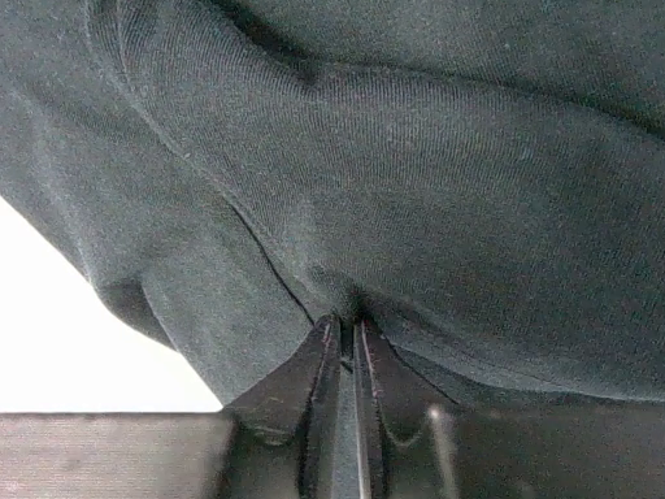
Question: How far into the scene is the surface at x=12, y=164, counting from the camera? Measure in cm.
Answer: Its depth is about 15.8 cm.

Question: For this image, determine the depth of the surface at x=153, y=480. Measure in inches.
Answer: It's about 1.3 in away.

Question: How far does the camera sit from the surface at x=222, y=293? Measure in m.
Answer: 0.159 m.

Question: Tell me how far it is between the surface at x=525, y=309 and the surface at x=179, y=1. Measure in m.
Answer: About 0.107 m, straight-line.

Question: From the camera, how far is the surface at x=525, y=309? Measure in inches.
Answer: About 5.0 in from the camera.

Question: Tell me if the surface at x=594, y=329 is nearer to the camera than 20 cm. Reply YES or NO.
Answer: YES

